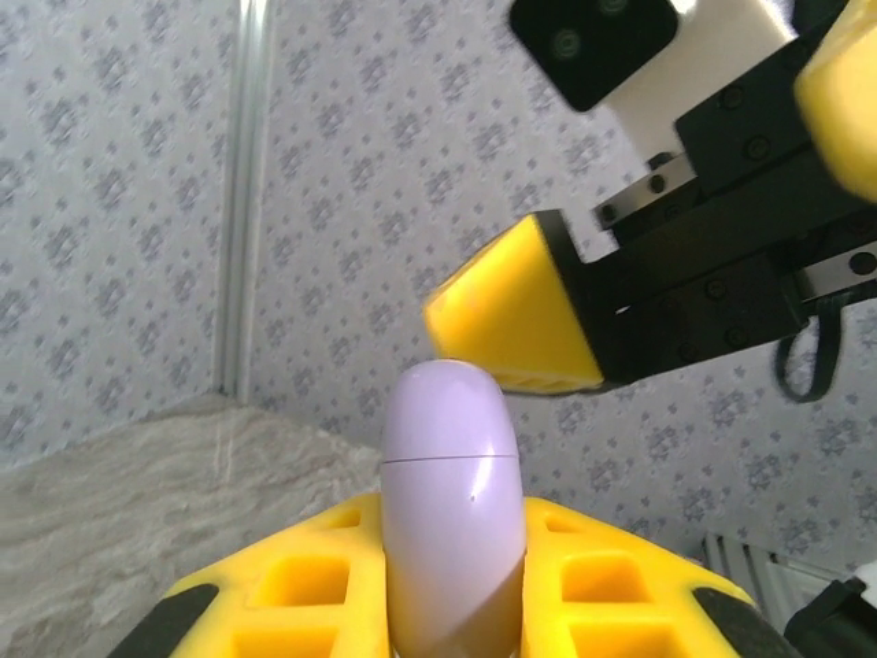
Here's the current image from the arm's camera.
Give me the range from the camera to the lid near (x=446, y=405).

That's 7.2 centimetres.

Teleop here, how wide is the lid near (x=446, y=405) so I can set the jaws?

About 1.7 centimetres.

